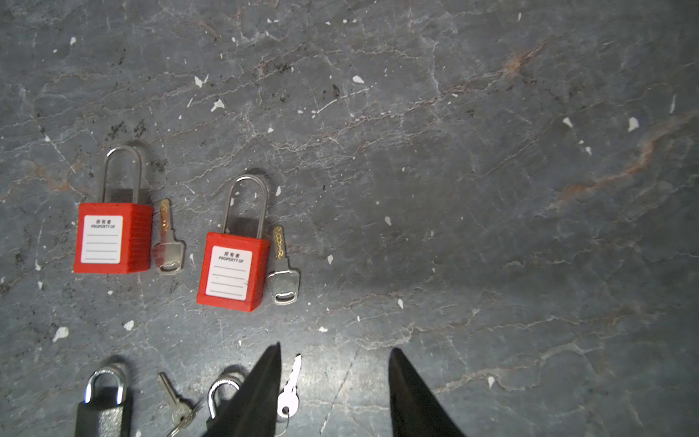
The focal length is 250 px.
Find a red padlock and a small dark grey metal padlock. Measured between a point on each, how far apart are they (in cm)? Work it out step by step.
Red padlock: at (231, 283), depth ≈ 16.3 cm
Small dark grey metal padlock: at (105, 408), depth ≈ 16.7 cm
Difference in the image plane ≈ 11.9 cm
Depth difference = 16.7 - 16.3 = 0.4 cm
Straight-line distance = sqrt(difference in the image plane^2 + depth difference^2) = sqrt(11.9^2 + 0.4^2) = 11.9 cm
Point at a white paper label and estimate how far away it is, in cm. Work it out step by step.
Location: (103, 228)
Edges: (82, 238), (121, 241)
Apparent size = sqrt((121 - 82)^2 + (241 - 238)^2) = 39 px
Physical size ≈ 2.7 cm
Distance from the camera = focal length * physical size / apparent size = 250 * 2.7 / 39 = 17.3 cm
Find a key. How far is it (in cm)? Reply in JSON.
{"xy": [168, 251], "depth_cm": 18.4}
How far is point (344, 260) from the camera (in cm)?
18.2
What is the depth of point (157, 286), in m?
0.184
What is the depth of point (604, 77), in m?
0.187
